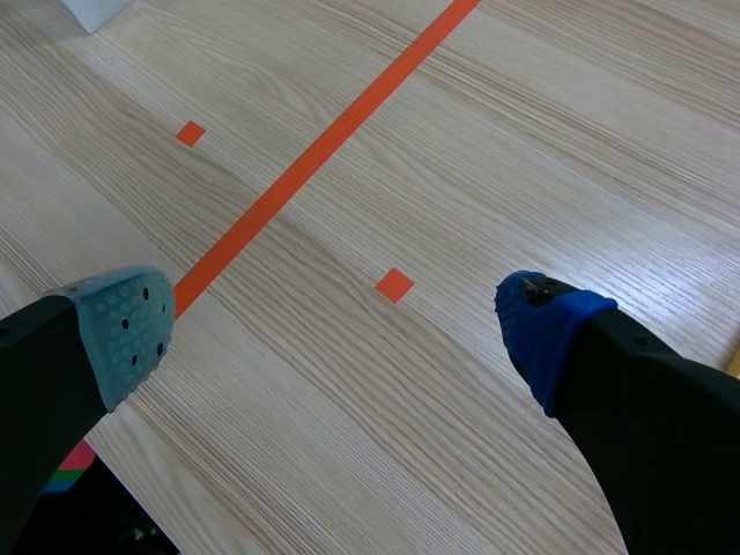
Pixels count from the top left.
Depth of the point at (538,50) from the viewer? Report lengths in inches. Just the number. 14.7
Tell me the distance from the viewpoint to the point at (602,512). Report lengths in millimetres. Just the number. 259
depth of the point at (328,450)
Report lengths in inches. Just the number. 11.2
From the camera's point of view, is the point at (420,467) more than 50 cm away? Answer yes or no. no
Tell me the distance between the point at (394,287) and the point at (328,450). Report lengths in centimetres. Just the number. 11.5
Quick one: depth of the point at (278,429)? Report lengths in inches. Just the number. 11.5
